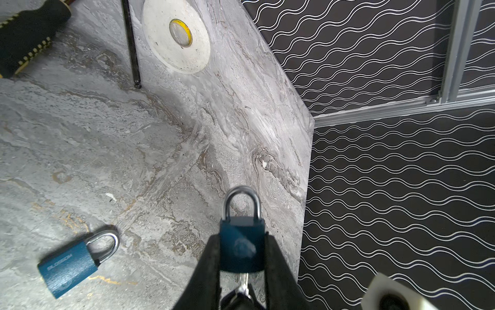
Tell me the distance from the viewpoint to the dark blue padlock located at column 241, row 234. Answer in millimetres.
85 mm

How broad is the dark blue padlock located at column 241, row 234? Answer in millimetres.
23 mm

